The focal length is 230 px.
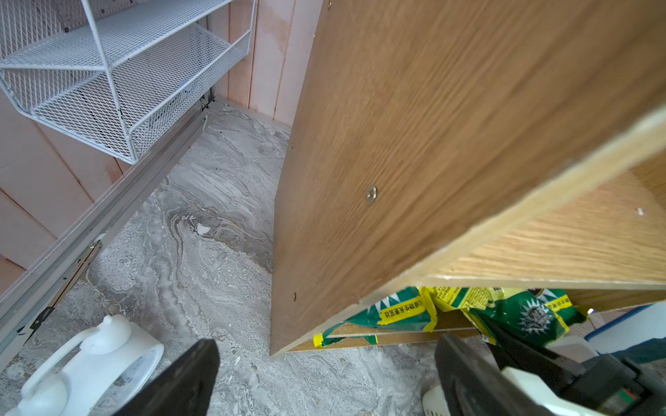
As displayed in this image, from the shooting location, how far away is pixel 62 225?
352 millimetres

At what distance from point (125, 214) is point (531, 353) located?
1.743 ft

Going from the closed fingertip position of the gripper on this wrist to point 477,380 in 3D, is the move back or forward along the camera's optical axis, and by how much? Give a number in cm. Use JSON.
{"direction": "back", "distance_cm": 2.4}

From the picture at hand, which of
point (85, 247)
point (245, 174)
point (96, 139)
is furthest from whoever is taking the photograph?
point (245, 174)

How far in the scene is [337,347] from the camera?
13.94 inches

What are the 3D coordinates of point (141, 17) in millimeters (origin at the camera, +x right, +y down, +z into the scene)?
(-220, -217, 276)

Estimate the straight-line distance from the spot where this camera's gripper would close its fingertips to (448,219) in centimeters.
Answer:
6.6

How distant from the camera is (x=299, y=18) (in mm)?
444

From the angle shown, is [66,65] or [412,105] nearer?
[412,105]

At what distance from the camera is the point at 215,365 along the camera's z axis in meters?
0.097

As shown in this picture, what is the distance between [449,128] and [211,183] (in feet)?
1.468

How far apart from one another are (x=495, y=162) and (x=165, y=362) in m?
0.384

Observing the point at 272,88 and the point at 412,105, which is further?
the point at 272,88

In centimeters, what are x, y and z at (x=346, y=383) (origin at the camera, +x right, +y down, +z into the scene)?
(2.9, 23.4, 34.3)

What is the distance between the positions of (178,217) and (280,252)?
193mm

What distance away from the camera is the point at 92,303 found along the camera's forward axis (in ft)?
0.970

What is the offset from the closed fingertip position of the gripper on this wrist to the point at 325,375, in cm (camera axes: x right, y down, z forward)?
(-0.3, 17.1, 24.4)

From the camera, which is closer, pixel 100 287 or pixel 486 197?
pixel 486 197

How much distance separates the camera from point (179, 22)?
0.257 meters

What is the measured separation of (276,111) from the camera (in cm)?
59.1

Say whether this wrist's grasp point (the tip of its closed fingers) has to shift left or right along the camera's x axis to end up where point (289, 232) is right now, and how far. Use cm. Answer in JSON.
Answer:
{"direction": "left", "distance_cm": 4.8}

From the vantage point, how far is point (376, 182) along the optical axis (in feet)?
0.346

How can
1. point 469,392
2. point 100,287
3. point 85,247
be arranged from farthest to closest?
point 85,247, point 100,287, point 469,392

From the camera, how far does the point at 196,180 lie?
429mm

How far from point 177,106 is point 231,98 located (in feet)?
0.974

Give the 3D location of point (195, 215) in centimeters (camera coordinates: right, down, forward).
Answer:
(-22.3, 0.4, 39.5)

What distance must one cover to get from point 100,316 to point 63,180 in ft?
0.634
